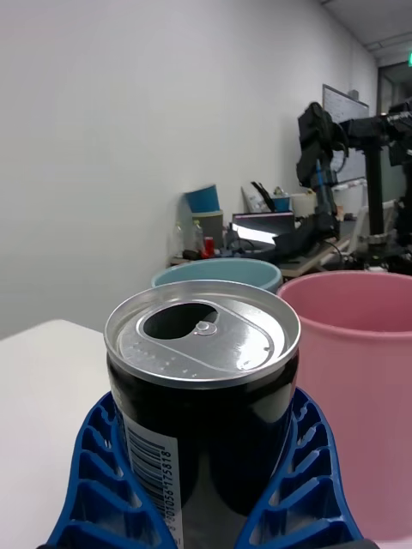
- Tell me the distance from the viewpoint to the spot at (232,278). I need it in m. Just the number.
= 0.50
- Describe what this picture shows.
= A blue gripper holds a black and silver drink can in front of a light blue bin and a pink bin, with a cluttered desk and a black robot arm in the background.
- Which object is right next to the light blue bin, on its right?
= A pink bin is next to the light blue bin, on its right.
- The pink bin @ (360,377) and the light blue bin @ (216,272): which one is nearer to the camera?
= pink bin
- Can you tell me whether the spot at (361,392) or the spot at (137,31) is closer to the camera?
= spot at (361,392)
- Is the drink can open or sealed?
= It is open.
